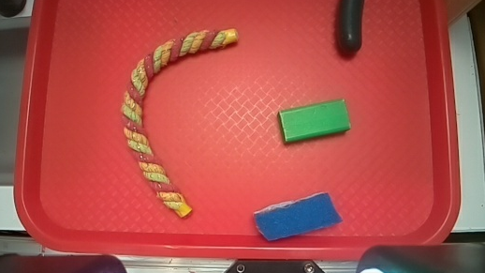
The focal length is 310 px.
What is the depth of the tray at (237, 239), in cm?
28.4
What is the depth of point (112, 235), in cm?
27.3
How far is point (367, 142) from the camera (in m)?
0.28
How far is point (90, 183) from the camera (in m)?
0.28
